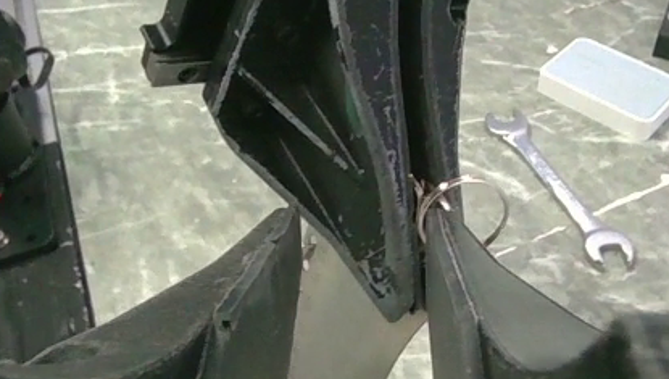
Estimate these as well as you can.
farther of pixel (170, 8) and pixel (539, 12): pixel (539, 12)
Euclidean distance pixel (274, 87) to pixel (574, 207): 14.5 inches
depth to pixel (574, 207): 19.7 inches
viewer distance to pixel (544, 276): 18.4 inches
